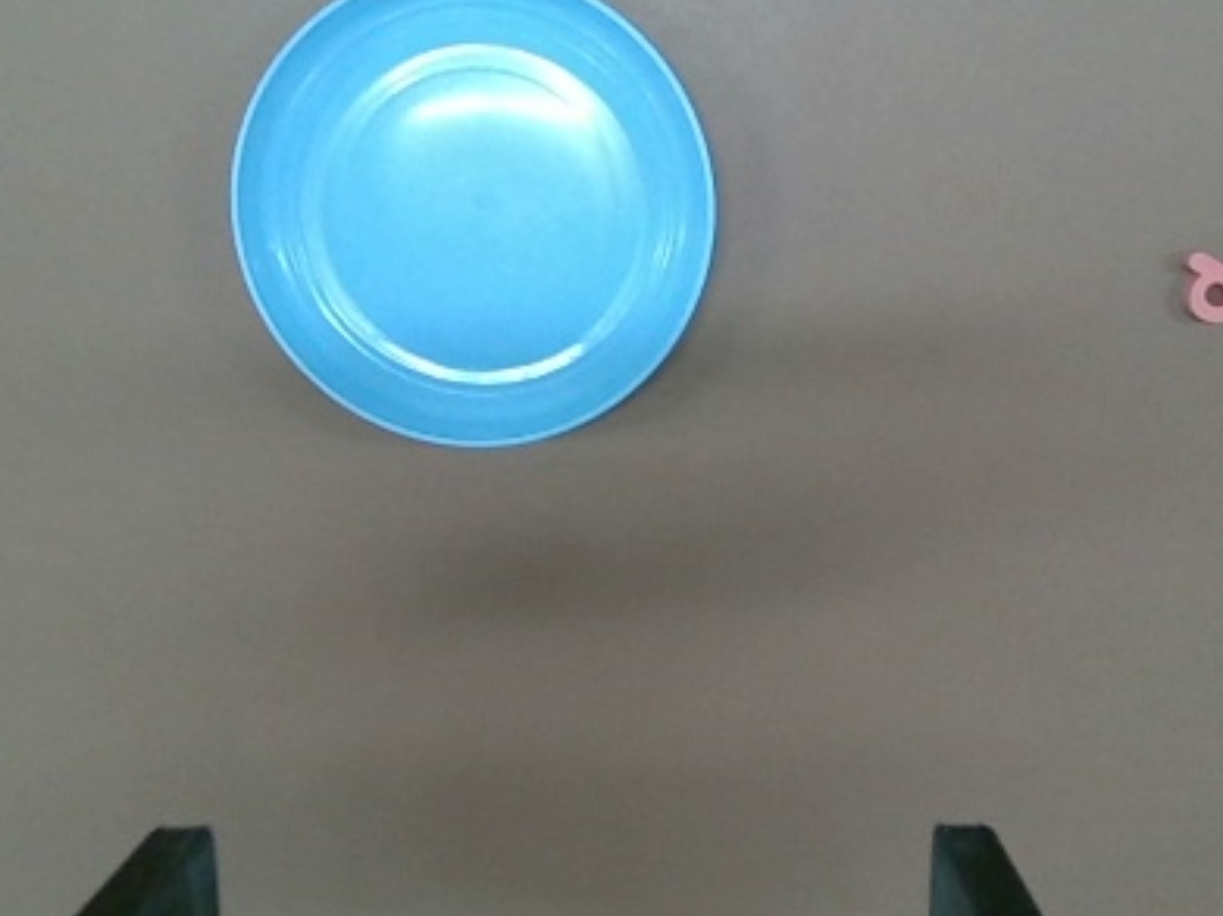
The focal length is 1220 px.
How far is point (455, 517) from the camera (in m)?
0.550
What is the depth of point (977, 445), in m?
0.549
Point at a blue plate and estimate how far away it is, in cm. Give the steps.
Location: (473, 179)
Edge pixels: (233, 204), (714, 204)
Size in pixels = 714 - 233 = 481 px
Physical size: about 19.8 cm
Distance from the camera = focal length * physical size / size in pixels = 1220 * 19.8 / 481 = 50.2 cm
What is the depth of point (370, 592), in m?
0.556
